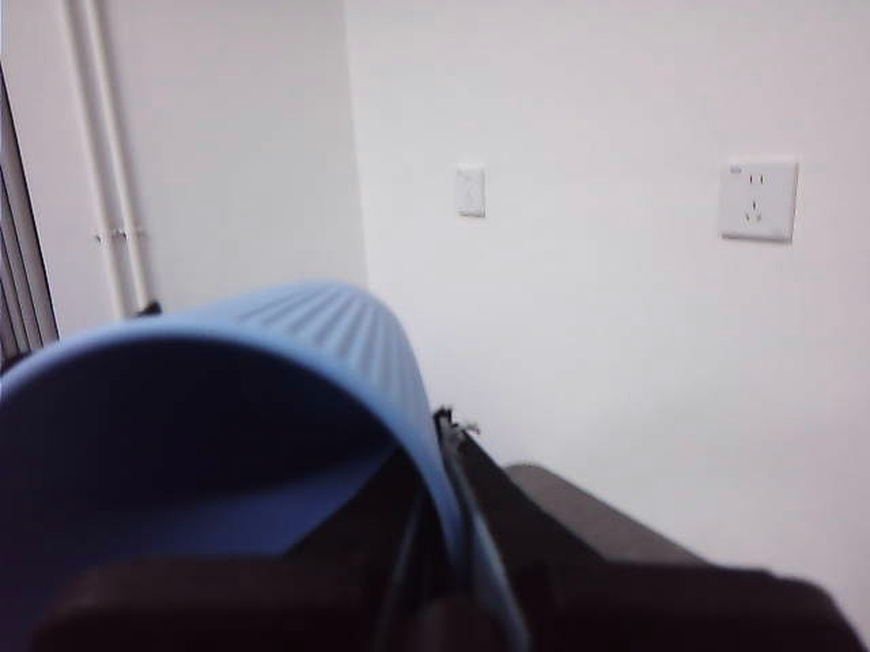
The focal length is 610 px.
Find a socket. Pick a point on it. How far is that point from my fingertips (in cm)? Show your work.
Where the fingertips would meet: at (445, 442), depth ≈ 13.4 cm
Socket: at (757, 200), depth ≈ 68.0 cm
Ahead = object depth - fingertip depth = 68.0 - 13.4 = 54.6 cm
Right of the fingertips ≈ 34.4 cm
Down from the fingertips ≈ -16.3 cm
Total distance = √(ahead² + right² + down²) = √(54.6² + 34.4² + (-16.3)²) = 66.6 cm
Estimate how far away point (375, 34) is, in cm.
112.2
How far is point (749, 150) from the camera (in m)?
0.681
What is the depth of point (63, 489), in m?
0.122
